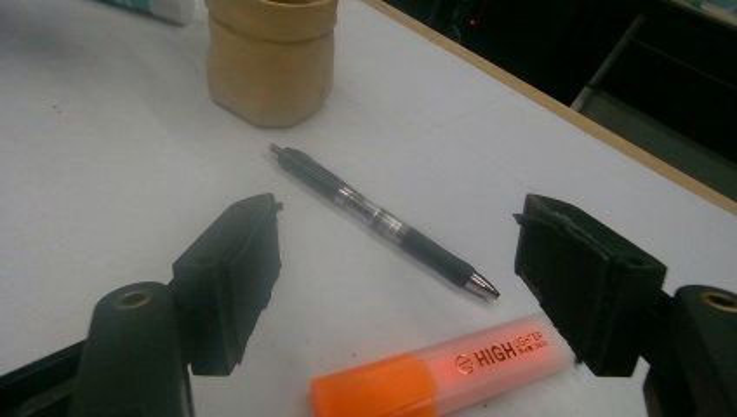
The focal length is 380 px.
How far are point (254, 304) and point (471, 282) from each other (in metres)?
0.13

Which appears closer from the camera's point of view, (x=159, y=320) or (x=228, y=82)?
(x=159, y=320)

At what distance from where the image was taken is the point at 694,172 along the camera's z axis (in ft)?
4.46

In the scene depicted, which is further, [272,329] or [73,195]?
[73,195]

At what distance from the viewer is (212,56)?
0.22 m

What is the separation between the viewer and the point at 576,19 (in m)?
1.41

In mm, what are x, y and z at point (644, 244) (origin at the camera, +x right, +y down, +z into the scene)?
(190, 25, 257)

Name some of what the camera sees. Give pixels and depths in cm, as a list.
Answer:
- cup (270, 52): 20.7 cm
- pen (383, 223): 19.9 cm
- orange highlighter (435, 369): 14.0 cm

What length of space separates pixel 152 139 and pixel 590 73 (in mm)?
1641

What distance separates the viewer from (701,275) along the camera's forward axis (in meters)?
0.25

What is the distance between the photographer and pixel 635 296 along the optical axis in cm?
6.7

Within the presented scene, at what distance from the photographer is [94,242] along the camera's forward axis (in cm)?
15.8

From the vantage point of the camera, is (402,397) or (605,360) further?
(402,397)

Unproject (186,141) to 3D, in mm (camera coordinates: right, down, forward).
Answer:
(-104, -38, 216)

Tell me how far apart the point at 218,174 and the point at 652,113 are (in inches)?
65.03

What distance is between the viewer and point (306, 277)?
0.564ft

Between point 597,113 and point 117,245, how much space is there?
5.631ft

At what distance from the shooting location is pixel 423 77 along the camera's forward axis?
36.6cm
